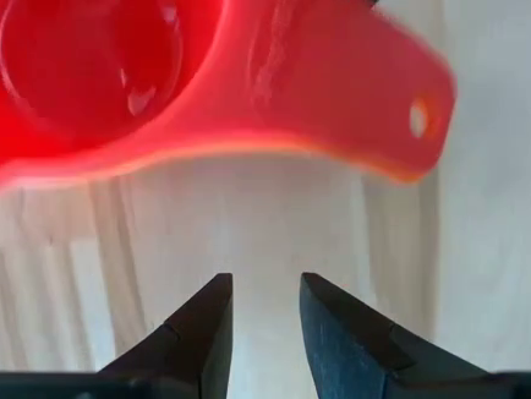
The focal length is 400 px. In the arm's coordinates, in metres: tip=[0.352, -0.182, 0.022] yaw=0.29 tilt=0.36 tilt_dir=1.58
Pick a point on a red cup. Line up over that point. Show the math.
Red cup: at (34, 91)
Going straight down, the gripper lands at: (254, 276)
Offset right in the image ≈ -0.071 m
Offset up in the image ≈ 0.061 m
Image right, in the arm's axes = (cos(yaw), sin(yaw)) = (cos(0.29), sin(0.29)) = (0.958, 0.286)
Image up, in the arm's axes = (-sin(yaw), cos(yaw)) = (-0.286, 0.958)
Move = offset right × image right + offset up × image up = -0.071 × (0.958, 0.286) + 0.061 × (-0.286, 0.958) = (-0.085, 0.038) m
Goal = tip + move = (0.352, -0.182) + (-0.085, 0.038) = (0.267, -0.144) m
Length of the move = √((-0.085)² + 0.038²) = 0.093 m
Lined up already (within 0.02 m)? 0.093 ≥ 0.02, so no
